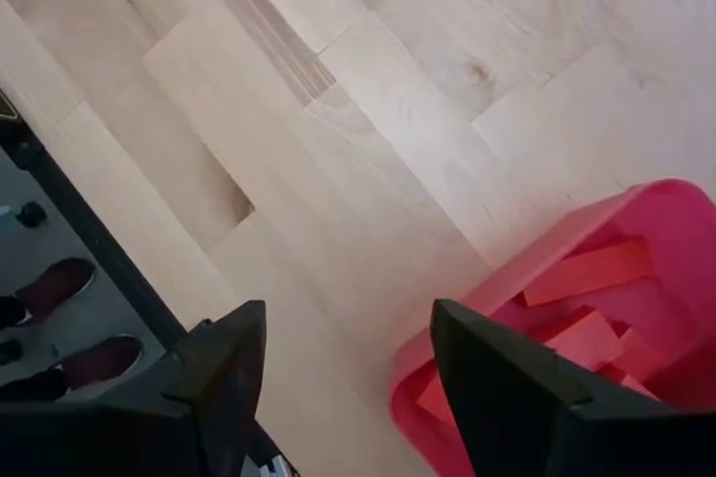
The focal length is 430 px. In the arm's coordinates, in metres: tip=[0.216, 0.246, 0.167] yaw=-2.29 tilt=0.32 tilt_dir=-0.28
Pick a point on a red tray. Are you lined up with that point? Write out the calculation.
Red tray: pixel (674, 305)
Going straight down, the gripper lands at: (363, 249)
Offset right in the image ≈ 0.193 m
Offset up in the image ≈ -0.032 m
Image right, in the arm's axes = (cos(yaw), sin(yaw)) = (cos(-2.29), sin(-2.29)) = (-0.659, -0.752)
Image up, in the arm's axes = (-sin(yaw), cos(yaw)) = (0.752, -0.659)
Move = offset right × image right + offset up × image up = 0.193 × (-0.659, -0.752) + (-0.032) × (0.752, -0.659) = (-0.151, -0.124) m
Target = tip + move = (0.216, 0.246) + (-0.151, -0.124) = (0.065, 0.122) m
Length of the move = √((-0.151)² + (-0.124)²) = 0.195 m
Lined up (within 0.02 m)? 0.195 ≥ 0.02, so no
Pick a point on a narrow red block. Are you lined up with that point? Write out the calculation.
Narrow red block: pixel (642, 359)
Going straight down, the gripper lands at: (363, 249)
Offset right in the image ≈ 0.171 m
Offset up in the image ≈ -0.064 m
Image right, in the arm's axes = (cos(yaw), sin(yaw)) = (cos(-2.29), sin(-2.29)) = (-0.659, -0.752)
Image up, in the arm's axes = (-sin(yaw), cos(yaw)) = (0.752, -0.659)
Move = offset right × image right + offset up × image up = 0.171 × (-0.659, -0.752) + (-0.064) × (0.752, -0.659) = (-0.161, -0.086) m
Target = tip + move = (0.216, 0.246) + (-0.161, -0.086) = (0.055, 0.160) m
Length of the move = √((-0.161)² + (-0.086)²) = 0.183 m
Lined up (within 0.02 m)? 0.183 ≥ 0.02, so no
